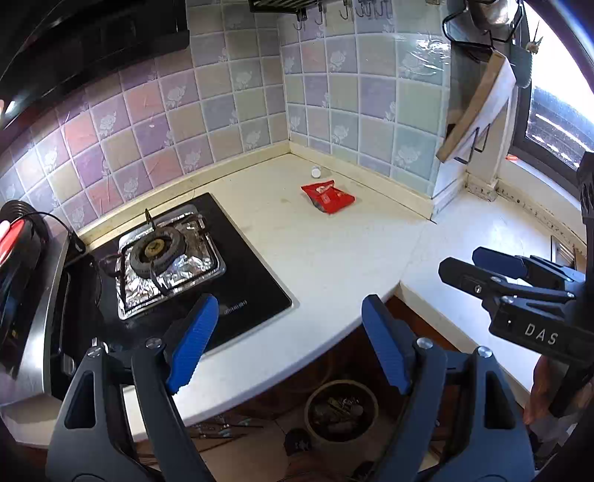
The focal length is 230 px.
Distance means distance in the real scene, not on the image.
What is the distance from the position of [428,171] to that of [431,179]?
0.017 meters

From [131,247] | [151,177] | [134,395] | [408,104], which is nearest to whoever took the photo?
[134,395]

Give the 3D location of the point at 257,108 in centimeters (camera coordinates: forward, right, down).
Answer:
(63.3, -10.9, -39.6)

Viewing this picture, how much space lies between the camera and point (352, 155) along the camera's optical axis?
1.858ft

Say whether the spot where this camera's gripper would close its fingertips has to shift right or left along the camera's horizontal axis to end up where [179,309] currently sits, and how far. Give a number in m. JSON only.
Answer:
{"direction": "left", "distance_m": 0.182}

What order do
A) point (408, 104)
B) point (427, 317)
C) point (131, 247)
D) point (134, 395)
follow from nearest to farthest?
point (134, 395), point (427, 317), point (408, 104), point (131, 247)

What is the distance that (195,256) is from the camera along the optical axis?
398mm

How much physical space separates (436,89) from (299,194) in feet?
1.314

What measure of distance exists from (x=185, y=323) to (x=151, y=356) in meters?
0.024

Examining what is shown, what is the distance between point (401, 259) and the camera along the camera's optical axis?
0.375 m

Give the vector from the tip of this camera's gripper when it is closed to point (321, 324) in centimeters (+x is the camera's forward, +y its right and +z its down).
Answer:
(17.1, 4.1, 9.1)

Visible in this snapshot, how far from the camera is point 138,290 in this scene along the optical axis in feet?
1.130

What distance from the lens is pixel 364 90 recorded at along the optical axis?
43.0 centimetres

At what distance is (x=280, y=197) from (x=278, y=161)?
0.752 ft

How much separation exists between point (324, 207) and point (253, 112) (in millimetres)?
404

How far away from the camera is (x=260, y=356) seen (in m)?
0.272

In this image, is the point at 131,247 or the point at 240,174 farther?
the point at 240,174

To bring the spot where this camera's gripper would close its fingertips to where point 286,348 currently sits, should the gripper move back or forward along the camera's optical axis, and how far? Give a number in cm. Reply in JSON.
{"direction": "forward", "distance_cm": 14.9}

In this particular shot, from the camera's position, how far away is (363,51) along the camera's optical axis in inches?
14.41

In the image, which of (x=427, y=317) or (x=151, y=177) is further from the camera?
(x=151, y=177)

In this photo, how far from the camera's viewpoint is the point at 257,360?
0.268 meters

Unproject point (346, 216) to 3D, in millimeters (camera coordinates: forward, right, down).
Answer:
(478, 116, -39)

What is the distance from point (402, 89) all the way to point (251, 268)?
0.460 m

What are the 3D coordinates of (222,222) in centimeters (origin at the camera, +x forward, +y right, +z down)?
(48.8, -15.4, -2.8)

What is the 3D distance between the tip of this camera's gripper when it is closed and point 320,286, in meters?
0.230

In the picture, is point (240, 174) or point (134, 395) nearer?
point (134, 395)

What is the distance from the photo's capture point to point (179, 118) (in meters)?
0.517
